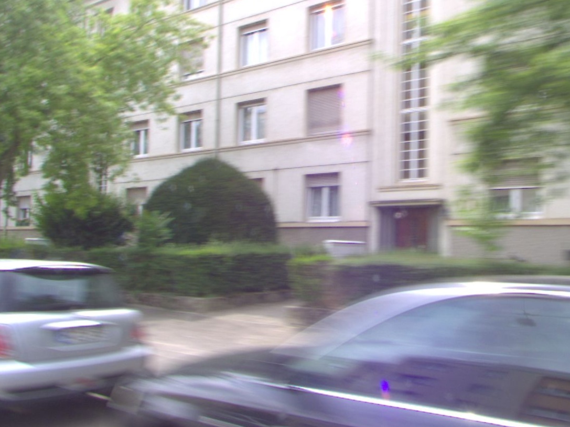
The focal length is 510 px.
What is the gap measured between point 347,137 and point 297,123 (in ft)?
7.96

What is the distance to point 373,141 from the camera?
57.0 ft

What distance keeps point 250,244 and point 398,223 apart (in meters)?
6.36

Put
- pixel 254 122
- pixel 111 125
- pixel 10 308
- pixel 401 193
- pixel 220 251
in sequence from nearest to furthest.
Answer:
1. pixel 10 308
2. pixel 220 251
3. pixel 111 125
4. pixel 401 193
5. pixel 254 122

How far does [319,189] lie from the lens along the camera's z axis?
62.9ft

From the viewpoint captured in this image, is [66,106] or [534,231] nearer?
[66,106]

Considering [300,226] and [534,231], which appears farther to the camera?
[300,226]

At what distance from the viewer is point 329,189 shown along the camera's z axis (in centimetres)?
1867

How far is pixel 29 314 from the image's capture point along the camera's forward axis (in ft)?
15.4

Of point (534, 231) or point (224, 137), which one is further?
point (224, 137)

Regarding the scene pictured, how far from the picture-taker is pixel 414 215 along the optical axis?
16.7 meters

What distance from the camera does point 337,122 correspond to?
1846 cm

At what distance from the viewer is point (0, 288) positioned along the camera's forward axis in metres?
4.80

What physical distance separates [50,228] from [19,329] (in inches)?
631

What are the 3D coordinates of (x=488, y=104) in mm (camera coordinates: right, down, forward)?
(2409, -1250, 5856)

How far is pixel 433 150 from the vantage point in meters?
16.0

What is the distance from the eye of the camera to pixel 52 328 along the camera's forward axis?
473 cm

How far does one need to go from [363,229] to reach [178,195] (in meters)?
6.31

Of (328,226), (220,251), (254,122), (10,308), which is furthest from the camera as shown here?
(254,122)

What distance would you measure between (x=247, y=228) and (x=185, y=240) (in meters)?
1.65

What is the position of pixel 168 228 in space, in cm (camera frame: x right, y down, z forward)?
(-292, 38, 1367)

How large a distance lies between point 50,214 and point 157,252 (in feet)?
28.0

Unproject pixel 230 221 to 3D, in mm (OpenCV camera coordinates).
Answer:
(-1380, 212, 13947)
